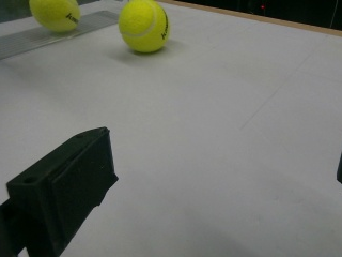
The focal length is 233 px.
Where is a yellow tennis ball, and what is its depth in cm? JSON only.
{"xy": [143, 26], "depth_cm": 28.0}
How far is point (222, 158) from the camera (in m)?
0.176
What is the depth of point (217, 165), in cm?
17.0
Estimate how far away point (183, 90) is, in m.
0.248
